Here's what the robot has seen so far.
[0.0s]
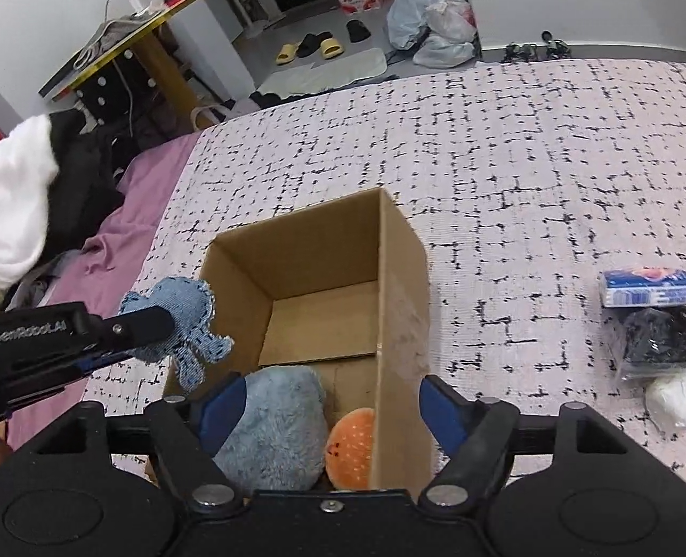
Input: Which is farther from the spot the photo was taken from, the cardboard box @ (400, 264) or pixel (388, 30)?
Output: pixel (388, 30)
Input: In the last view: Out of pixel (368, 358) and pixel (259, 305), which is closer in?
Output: pixel (368, 358)
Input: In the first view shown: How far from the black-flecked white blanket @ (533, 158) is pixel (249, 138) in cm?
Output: 43.9 centimeters
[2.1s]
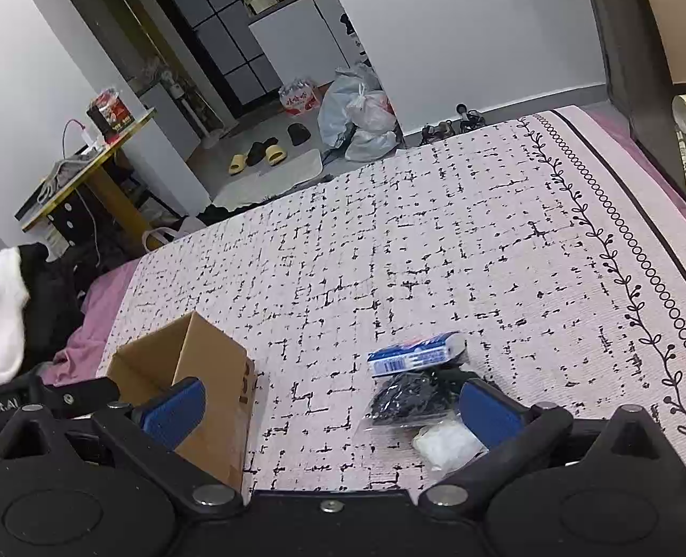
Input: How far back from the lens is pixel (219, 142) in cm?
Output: 296.9 centimeters
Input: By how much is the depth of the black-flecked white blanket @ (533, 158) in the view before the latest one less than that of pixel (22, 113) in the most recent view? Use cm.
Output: 95.0 centimeters
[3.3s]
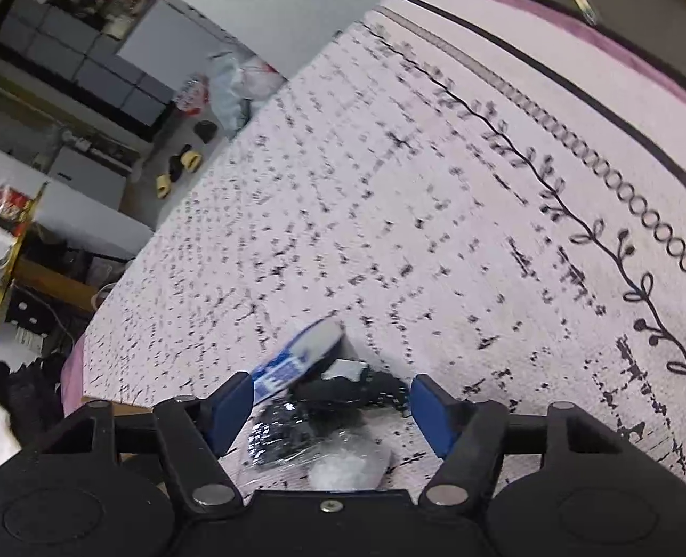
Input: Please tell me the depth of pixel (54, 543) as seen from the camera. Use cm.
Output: 3.5 centimeters
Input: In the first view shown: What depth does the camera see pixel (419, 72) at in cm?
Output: 140.3 centimeters
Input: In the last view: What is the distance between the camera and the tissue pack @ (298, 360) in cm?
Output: 22.6 centimeters
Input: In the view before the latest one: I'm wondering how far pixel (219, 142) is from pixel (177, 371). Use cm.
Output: 303.3 centimeters
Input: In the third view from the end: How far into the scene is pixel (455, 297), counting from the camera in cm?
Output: 31.5 centimeters
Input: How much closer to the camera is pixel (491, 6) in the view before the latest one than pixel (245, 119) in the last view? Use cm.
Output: 46.7 centimeters
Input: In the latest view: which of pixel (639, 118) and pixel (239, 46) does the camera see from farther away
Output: pixel (239, 46)
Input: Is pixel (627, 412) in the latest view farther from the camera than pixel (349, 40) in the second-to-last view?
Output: no
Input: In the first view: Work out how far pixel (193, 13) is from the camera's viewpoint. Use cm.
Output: 137.1 centimeters
